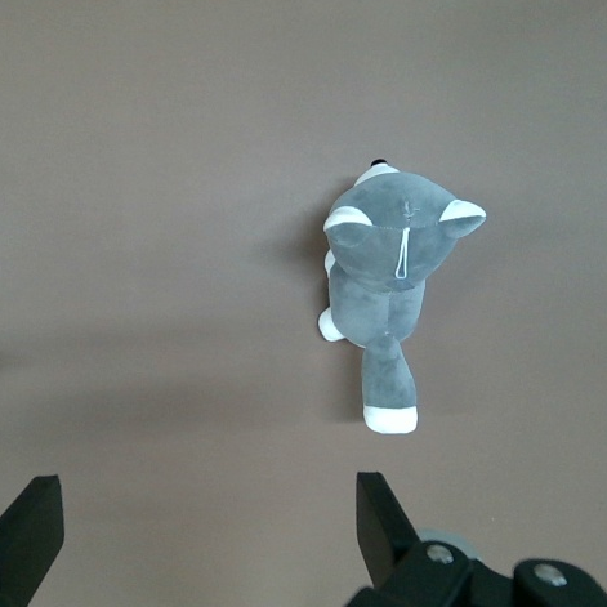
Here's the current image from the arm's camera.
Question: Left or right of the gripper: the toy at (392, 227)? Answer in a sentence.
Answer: For the toy at (392, 227), it's right.

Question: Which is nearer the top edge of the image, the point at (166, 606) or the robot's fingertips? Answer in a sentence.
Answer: The robot's fingertips are nearer the top of the image than the point at (166, 606).

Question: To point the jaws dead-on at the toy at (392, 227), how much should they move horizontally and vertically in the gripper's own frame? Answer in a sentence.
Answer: The gripper should go 14.2 cm to the right and 9.1 cm up.

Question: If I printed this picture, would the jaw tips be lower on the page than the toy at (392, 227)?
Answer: Yes.

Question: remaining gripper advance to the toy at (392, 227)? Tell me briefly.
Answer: Close to 27.6 cm.

